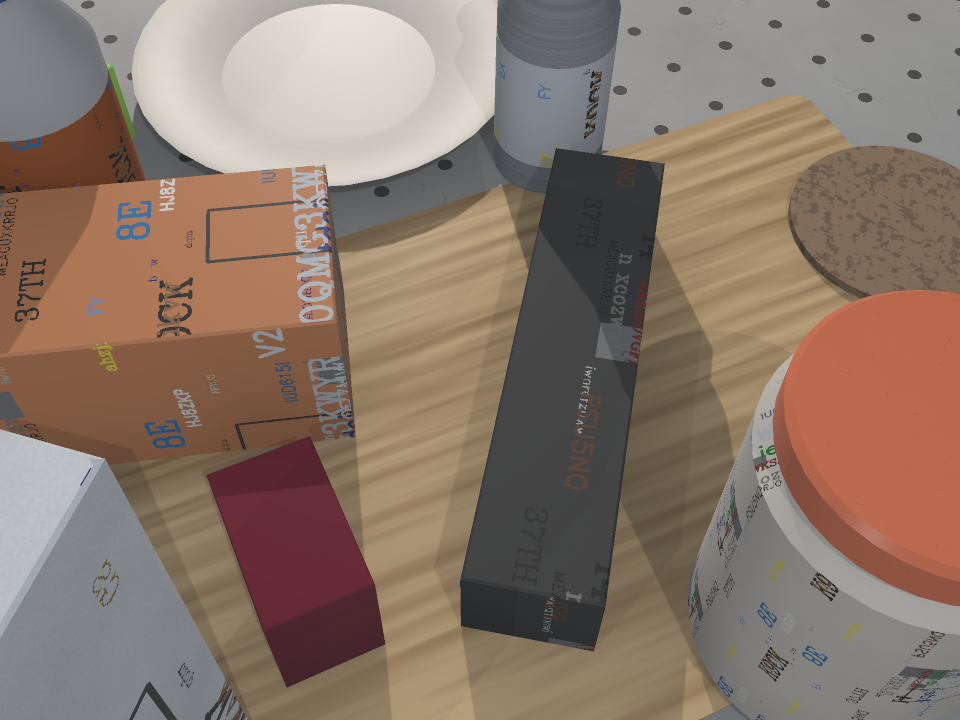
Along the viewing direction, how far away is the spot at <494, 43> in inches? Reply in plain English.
About 19.3 inches from the camera.

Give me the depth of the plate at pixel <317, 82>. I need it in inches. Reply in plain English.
Approximately 19.2 inches.

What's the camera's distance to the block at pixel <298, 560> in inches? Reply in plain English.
It's about 11.9 inches away.

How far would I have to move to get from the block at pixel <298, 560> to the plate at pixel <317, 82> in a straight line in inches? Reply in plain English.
Roughly 10.3 inches in a straight line.

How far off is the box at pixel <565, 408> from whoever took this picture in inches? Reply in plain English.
Its depth is about 13.5 inches.

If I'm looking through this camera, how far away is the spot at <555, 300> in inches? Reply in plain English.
Somewhere near 14.6 inches.

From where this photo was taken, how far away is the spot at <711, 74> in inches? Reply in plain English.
I'd say 19.6 inches.

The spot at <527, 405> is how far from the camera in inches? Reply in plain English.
Roughly 13.6 inches from the viewpoint.

